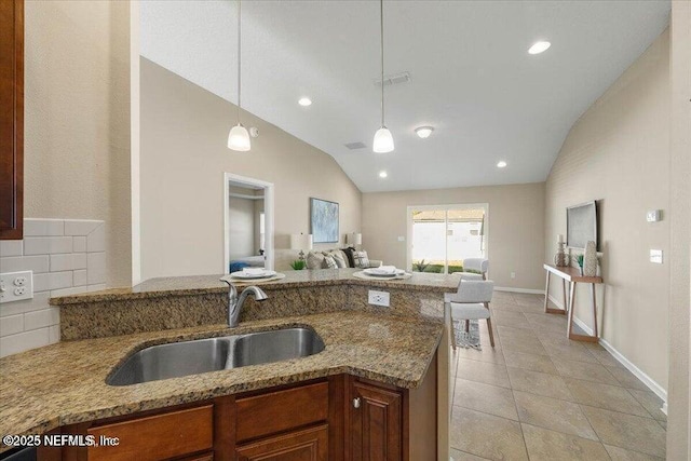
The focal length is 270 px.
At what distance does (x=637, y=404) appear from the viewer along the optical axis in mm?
2035

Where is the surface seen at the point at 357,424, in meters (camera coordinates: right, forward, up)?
(0.04, 0.95, -0.70)

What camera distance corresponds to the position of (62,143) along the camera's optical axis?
45.5 inches

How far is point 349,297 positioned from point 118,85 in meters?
1.61

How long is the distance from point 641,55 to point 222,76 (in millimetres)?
4242

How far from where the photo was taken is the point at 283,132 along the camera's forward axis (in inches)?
185

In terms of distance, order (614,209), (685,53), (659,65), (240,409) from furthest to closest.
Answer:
(614,209), (659,65), (685,53), (240,409)

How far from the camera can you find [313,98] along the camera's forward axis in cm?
365

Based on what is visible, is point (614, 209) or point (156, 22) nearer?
point (156, 22)

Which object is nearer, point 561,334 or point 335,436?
point 335,436

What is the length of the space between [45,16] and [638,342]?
455 cm

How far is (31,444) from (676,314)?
245cm

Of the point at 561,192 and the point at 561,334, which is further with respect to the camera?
the point at 561,192

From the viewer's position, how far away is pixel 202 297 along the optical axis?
132 cm

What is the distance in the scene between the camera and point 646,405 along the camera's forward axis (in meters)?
2.02

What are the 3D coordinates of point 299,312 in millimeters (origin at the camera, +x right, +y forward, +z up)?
(-255, 1478, -456)

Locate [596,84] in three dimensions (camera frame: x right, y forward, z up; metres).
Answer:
(2.90, 3.07, 1.68)

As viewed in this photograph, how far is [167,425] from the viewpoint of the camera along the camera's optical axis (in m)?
0.77

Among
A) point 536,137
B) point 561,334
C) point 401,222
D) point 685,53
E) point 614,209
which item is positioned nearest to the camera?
point 685,53

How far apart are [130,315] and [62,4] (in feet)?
4.56

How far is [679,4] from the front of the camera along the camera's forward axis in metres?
1.24

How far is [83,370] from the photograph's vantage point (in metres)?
0.88

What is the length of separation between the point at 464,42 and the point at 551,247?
452 cm
